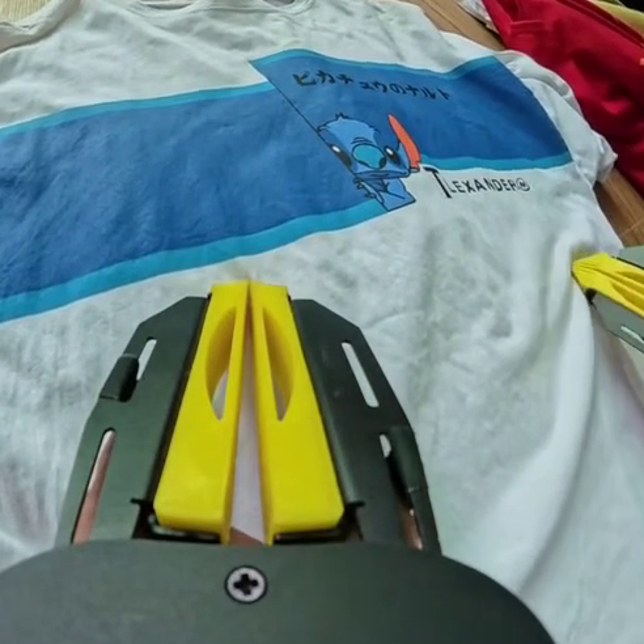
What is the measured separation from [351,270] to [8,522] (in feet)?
0.773

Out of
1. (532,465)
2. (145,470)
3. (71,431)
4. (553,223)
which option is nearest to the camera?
(145,470)

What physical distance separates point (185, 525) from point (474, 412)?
0.188m

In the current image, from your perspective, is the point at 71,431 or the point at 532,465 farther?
the point at 532,465

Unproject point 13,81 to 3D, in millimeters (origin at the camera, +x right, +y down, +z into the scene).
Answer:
(-258, -210, 199)

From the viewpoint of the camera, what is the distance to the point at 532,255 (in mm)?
268

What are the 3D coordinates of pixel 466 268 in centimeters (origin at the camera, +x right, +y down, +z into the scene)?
(9.9, -3.4, 24.2)

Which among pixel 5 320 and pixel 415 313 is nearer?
pixel 5 320

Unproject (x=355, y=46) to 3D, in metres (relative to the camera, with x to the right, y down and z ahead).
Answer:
(0.051, -0.307, 0.348)

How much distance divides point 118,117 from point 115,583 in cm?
28.7

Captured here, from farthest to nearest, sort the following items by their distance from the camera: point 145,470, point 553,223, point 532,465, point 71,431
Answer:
point 553,223, point 532,465, point 71,431, point 145,470

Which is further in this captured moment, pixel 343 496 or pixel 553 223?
pixel 553 223

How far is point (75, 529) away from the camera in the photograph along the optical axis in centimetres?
5.3

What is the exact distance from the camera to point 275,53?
11.82 inches

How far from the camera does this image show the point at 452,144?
0.307 m

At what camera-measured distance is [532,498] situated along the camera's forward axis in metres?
0.205

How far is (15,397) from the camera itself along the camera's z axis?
140 millimetres

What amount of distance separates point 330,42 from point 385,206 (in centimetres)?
24.1

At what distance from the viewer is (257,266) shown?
210 mm

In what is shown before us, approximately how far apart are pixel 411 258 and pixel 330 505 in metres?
0.191

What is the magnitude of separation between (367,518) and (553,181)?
384 millimetres

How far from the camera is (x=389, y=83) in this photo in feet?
1.070

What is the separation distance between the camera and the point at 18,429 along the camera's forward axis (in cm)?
13.6
